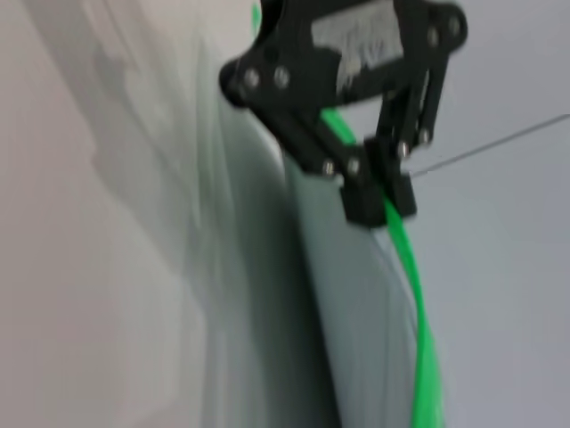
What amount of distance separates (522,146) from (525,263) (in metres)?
0.113

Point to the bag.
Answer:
(356, 348)

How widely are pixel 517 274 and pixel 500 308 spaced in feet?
0.121

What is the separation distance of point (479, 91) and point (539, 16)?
0.288 feet

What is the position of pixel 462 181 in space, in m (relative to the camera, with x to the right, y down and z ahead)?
(0.172, -0.034, 0.542)

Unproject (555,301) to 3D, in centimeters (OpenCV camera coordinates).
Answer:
(24.6, 8.1, 50.8)

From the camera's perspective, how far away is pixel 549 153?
519 mm

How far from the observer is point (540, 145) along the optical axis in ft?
1.714

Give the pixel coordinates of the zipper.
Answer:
[411, 272]

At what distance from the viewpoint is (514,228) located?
52.7cm

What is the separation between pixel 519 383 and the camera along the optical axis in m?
0.481

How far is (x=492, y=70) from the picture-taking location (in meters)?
0.539

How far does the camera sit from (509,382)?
483 mm

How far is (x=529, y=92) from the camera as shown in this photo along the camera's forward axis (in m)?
0.528

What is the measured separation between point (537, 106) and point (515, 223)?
0.115 meters

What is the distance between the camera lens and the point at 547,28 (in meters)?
0.524
